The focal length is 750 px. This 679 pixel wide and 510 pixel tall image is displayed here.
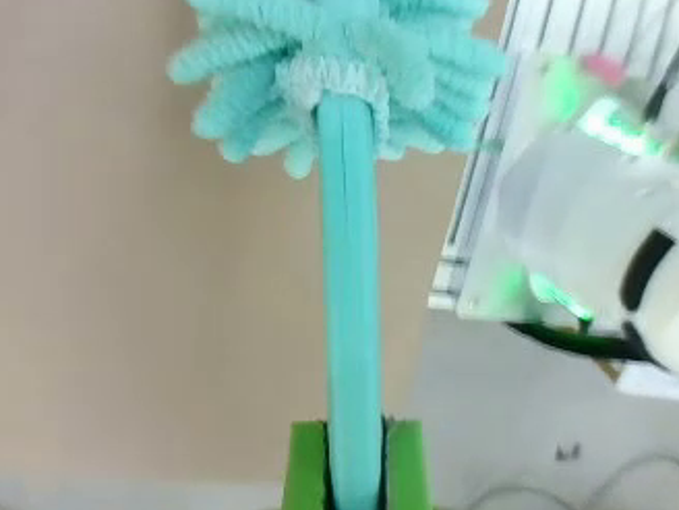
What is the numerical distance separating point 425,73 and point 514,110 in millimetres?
501

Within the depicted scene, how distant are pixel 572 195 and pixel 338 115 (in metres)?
0.472

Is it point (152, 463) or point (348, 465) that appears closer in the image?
point (348, 465)

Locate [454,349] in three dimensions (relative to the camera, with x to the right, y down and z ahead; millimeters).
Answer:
(245, 201, 1586)

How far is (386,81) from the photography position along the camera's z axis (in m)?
0.124

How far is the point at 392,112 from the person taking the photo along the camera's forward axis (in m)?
0.135

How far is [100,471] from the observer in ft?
1.576

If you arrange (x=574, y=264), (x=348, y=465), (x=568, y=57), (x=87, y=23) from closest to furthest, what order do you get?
(x=348, y=465), (x=87, y=23), (x=574, y=264), (x=568, y=57)

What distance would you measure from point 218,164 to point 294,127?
29.4 cm

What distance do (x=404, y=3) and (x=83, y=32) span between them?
289mm

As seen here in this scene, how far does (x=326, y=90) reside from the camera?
12.1cm

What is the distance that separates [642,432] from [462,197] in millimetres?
1485

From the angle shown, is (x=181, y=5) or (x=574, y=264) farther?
(x=574, y=264)

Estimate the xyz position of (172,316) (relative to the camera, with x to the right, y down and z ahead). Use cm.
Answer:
(-10.1, 3.7, 44.9)

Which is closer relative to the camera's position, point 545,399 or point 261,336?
point 261,336

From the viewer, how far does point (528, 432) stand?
68.13 inches

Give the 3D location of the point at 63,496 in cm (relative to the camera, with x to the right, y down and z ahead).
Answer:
(-61.7, 54.0, 154.8)

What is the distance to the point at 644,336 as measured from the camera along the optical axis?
46.5cm

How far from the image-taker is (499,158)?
24.33 inches

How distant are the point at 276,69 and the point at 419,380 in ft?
4.950

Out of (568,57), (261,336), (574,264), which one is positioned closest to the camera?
(261,336)

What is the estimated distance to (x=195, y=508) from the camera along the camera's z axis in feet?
5.384

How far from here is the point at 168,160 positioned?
1.349ft
